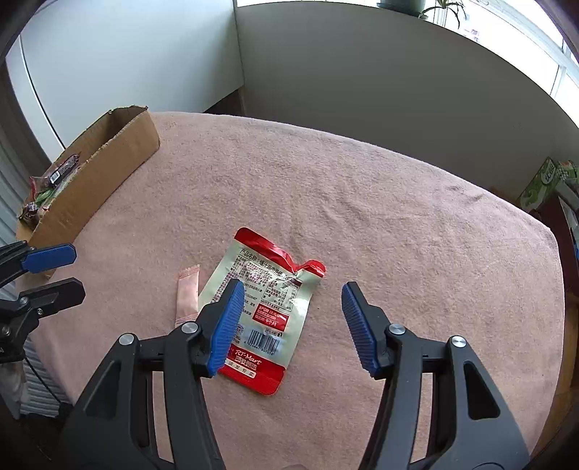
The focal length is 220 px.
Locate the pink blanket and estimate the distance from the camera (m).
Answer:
(362, 202), 0.194 m

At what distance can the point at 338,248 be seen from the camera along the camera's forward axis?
6.71 inches

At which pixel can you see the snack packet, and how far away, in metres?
(265, 311), 0.140 metres

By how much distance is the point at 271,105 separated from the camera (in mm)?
771

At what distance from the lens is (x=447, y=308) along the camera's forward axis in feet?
0.44

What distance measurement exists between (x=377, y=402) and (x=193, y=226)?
0.20 metres

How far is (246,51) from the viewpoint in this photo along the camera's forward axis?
60.7 centimetres

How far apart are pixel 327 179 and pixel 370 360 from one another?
172 mm

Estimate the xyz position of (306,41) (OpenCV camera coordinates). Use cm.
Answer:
(5.1, -58.5, 51.5)

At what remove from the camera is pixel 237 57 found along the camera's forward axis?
60.2cm

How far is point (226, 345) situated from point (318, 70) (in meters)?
0.77

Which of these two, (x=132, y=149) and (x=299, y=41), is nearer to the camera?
(x=132, y=149)

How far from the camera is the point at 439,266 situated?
156mm

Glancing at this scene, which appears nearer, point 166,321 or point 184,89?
point 166,321

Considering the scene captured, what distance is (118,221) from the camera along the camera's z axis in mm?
192

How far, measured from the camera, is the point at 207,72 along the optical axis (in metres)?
0.53

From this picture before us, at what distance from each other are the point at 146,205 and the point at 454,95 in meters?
0.79

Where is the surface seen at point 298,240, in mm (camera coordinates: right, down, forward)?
(6, 10, 175)

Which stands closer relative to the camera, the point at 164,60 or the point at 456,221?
the point at 456,221

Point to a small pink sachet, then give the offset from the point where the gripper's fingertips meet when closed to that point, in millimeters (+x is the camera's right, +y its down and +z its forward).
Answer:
(188,294), offset (-77, 13, 20)
